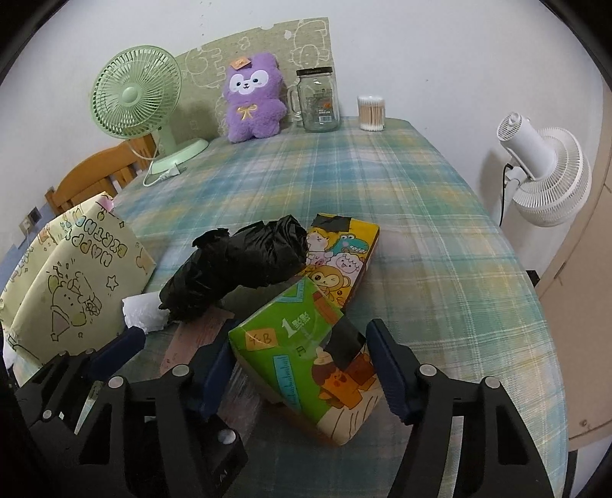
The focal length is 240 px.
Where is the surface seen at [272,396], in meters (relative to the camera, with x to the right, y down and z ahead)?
(-0.015, 0.061, 0.096)

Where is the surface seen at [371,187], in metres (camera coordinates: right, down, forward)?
(0.077, -0.086, 0.251)

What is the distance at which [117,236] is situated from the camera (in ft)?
0.515

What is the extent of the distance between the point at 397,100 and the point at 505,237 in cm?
45.6

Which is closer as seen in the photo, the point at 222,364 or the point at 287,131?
the point at 222,364

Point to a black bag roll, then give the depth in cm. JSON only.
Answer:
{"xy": [237, 264], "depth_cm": 12.7}

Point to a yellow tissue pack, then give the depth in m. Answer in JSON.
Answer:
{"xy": [340, 261], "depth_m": 0.149}

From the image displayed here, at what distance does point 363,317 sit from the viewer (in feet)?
0.480

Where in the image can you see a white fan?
(542, 180)

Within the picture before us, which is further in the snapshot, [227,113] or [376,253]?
[227,113]

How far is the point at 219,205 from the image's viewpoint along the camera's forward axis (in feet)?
0.897

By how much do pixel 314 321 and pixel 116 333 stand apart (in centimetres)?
17.4

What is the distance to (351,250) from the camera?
154 millimetres

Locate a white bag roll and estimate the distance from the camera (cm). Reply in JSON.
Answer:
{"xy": [143, 312], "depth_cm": 15.4}

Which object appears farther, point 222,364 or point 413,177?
point 413,177

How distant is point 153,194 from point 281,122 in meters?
0.315

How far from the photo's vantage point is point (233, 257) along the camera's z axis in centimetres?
12.6

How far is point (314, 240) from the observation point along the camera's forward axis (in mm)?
166

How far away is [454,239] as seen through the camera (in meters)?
0.179

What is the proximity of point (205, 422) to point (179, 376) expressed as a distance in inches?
0.75

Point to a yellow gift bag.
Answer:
[72,284]

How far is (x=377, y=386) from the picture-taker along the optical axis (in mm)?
95

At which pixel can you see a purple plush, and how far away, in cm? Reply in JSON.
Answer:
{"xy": [252, 100], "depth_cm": 39.8}
